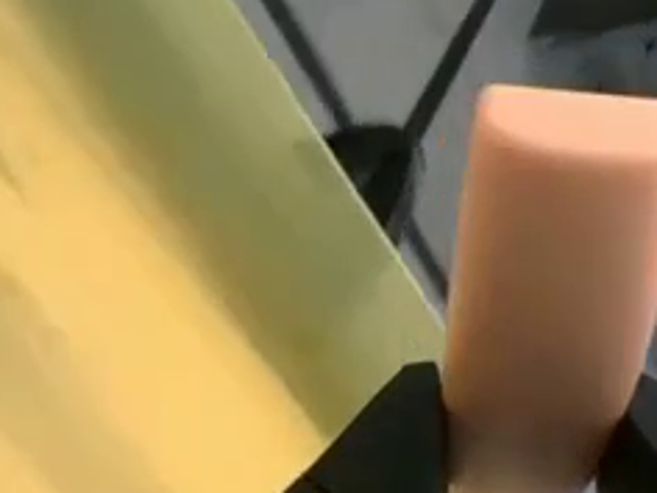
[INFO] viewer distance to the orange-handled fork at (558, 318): 7.9 cm
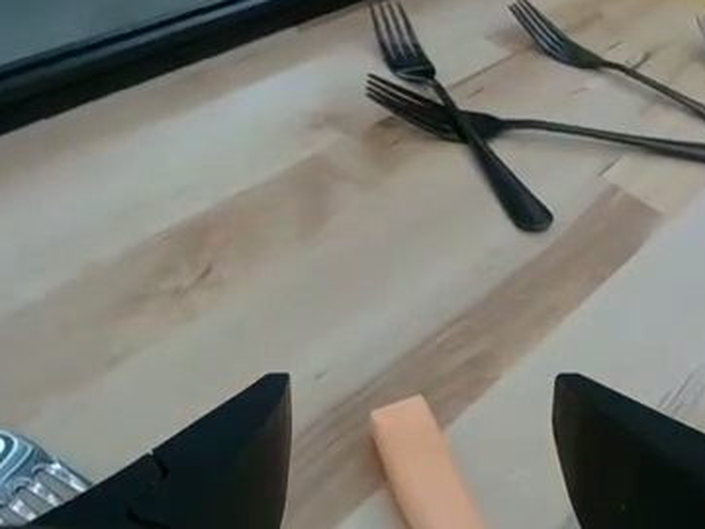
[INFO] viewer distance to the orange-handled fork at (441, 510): 17.3 cm
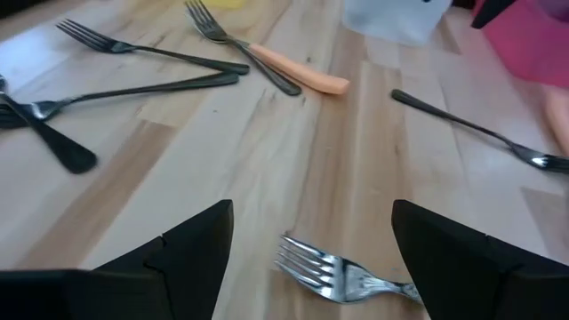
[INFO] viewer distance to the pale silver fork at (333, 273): 15.3 cm
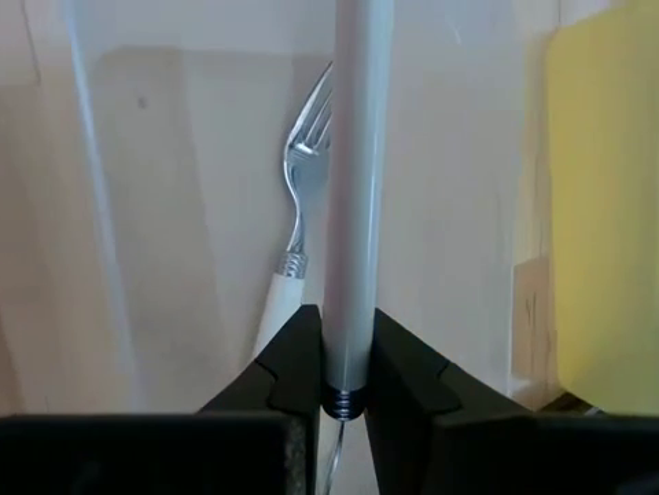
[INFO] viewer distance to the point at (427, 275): 22.8 cm
